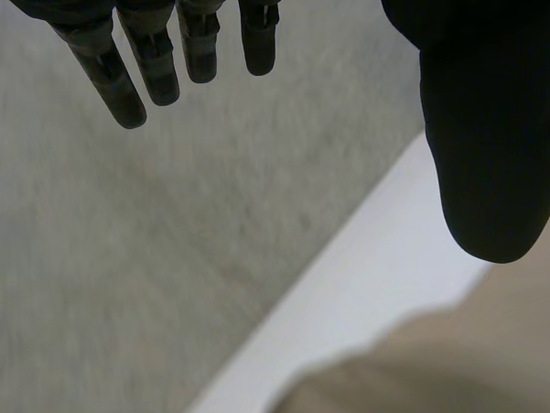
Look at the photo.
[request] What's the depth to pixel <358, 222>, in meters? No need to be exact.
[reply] 0.75 meters
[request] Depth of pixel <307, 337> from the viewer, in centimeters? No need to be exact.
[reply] 55 centimeters
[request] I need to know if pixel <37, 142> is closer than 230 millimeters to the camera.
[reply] no
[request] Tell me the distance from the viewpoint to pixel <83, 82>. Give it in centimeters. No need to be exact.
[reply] 61 centimeters
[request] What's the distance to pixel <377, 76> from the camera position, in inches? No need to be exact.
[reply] 36 inches
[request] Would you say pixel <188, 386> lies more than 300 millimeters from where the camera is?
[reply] yes
